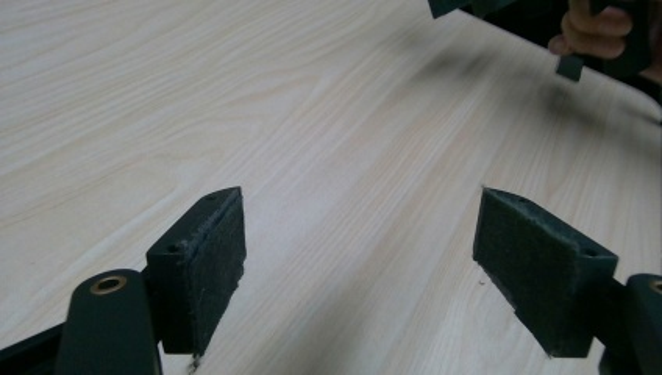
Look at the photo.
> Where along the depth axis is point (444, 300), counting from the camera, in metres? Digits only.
0.158
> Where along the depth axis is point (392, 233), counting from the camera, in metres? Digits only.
0.175
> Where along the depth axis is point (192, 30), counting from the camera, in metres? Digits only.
0.253
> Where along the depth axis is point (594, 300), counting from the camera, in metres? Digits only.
0.067
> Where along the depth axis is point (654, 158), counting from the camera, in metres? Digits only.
0.259
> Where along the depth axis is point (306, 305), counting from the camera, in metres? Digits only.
0.145
